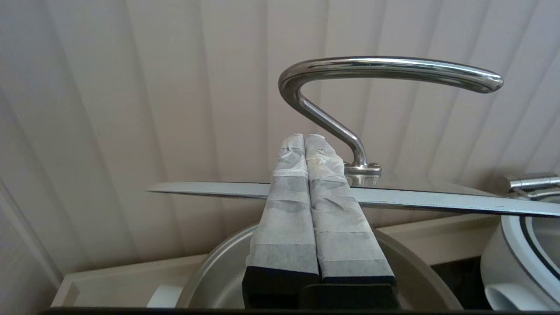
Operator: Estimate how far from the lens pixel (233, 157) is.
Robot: 16.8in
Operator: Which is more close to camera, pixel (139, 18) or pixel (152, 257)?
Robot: pixel (139, 18)
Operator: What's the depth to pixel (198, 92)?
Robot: 14.1in
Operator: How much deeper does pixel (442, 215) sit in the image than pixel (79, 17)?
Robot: 9.9in
